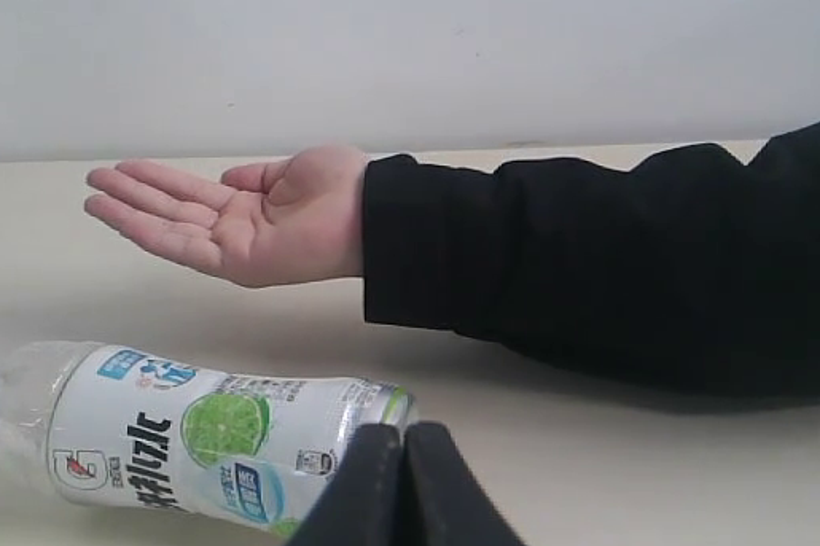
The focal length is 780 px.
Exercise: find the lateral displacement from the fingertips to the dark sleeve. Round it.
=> Right 0.13 m
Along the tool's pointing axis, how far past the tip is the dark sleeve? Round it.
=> 0.22 m
